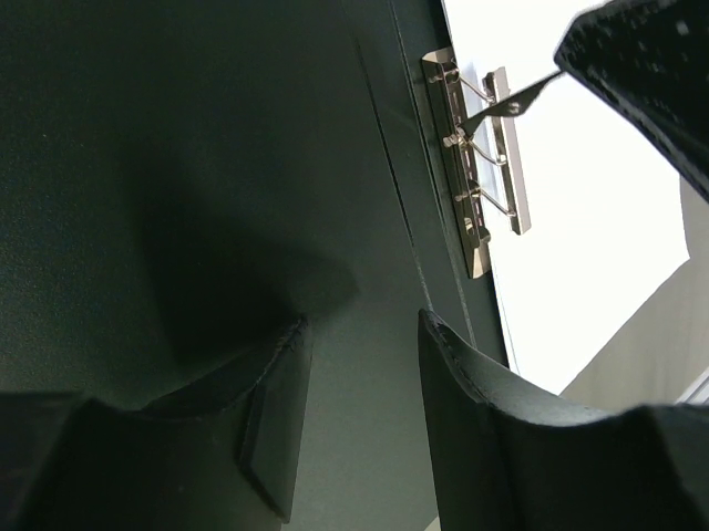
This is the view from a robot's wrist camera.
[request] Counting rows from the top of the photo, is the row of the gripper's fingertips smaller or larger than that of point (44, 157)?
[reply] Larger.
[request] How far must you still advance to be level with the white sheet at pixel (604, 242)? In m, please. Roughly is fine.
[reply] About 0.11 metres.
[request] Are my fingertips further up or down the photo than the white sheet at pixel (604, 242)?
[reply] Down.
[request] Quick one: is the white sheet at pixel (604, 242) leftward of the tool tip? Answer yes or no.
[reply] no
